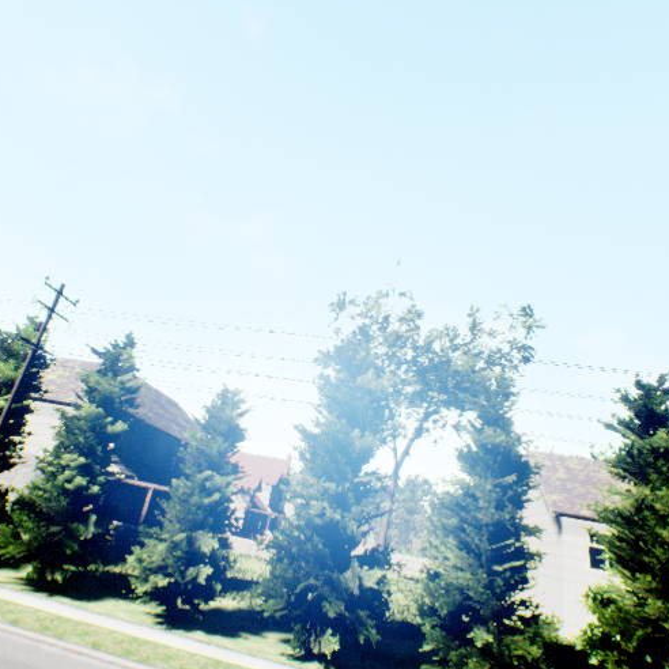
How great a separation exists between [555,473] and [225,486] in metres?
21.3

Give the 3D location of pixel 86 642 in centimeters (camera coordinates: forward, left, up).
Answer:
(1105, 683, -854)

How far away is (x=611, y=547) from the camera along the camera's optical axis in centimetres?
1444

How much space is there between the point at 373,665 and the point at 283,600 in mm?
4225

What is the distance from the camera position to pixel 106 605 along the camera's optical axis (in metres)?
15.2

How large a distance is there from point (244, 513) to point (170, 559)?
37618 millimetres

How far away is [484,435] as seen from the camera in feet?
51.8

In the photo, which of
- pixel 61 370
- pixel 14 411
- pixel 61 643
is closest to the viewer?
pixel 61 643

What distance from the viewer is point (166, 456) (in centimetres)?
3105

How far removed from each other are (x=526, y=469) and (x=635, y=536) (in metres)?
4.15

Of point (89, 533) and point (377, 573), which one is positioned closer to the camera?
point (377, 573)

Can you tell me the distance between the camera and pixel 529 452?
2999 centimetres

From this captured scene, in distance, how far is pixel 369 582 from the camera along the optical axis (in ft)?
45.0

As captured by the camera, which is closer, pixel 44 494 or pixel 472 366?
pixel 44 494

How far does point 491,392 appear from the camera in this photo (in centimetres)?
1696

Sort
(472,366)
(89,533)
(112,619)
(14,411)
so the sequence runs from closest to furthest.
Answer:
(112,619) < (89,533) < (14,411) < (472,366)

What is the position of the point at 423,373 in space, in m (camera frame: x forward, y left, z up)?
(33.38, -6.74, -3.24)

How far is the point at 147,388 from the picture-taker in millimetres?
35232

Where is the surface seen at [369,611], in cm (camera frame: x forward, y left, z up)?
(1392, -115, -936)

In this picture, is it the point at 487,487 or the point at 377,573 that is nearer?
the point at 377,573

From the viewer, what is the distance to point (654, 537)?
14560 millimetres

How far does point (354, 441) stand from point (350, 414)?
5.77ft

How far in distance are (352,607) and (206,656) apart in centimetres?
485
